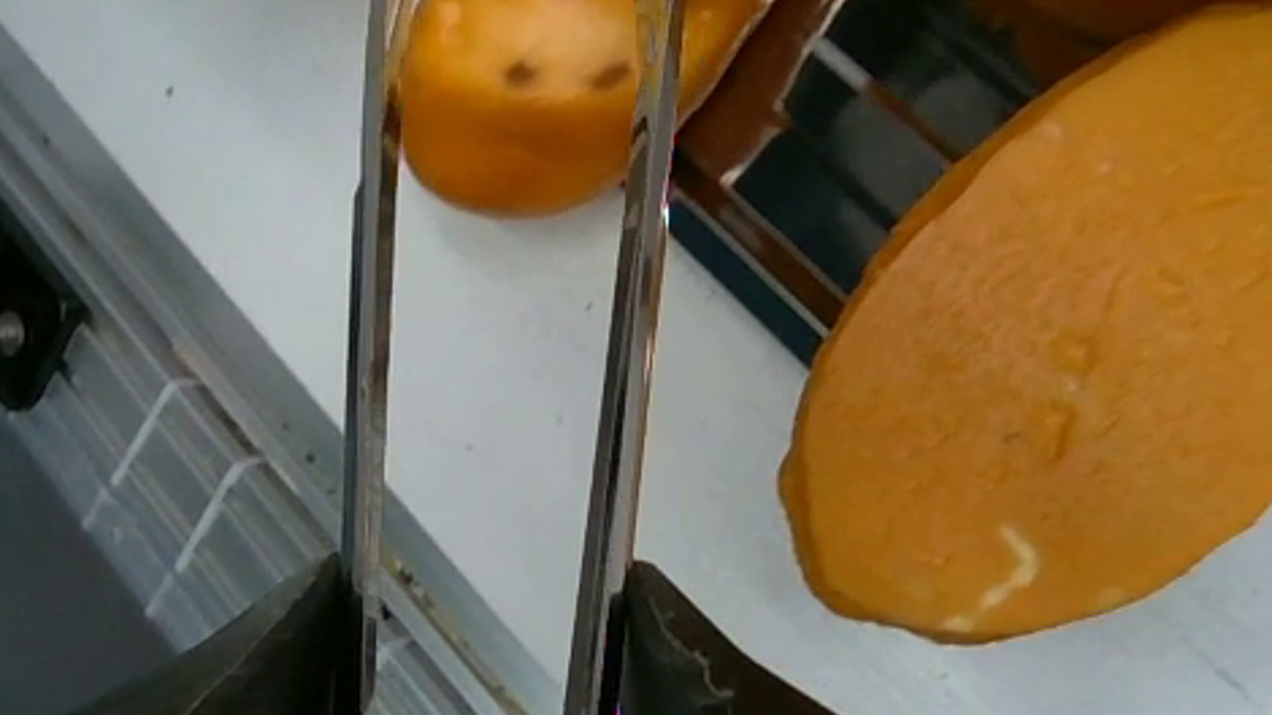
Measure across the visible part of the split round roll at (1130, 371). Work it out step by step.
Physical size ≈ 9.3 cm
Edge pixels: (941, 182), (1266, 507)
Size in the image = sqrt((1266 - 941)^2 + (507 - 182)^2) = 460 px
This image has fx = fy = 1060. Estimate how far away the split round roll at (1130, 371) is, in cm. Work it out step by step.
Depth = focal length * physical size / size in the image = 1060 * 9.3 / 460 = 21.4 cm
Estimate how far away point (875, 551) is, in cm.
22.9
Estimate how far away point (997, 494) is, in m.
0.223
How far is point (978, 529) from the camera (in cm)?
22.4
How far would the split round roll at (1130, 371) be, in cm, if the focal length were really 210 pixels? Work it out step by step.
Depth = focal length * physical size / size in the image = 210 * 9.3 / 460 = 4.2 cm
